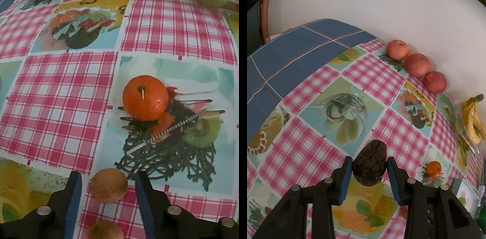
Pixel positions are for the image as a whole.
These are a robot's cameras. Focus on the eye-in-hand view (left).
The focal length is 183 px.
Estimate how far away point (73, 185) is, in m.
0.095
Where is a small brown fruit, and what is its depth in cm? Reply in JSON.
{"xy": [109, 186], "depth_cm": 11.2}
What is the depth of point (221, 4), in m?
0.164
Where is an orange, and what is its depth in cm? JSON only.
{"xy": [145, 97], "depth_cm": 12.7}
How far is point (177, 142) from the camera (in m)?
0.138
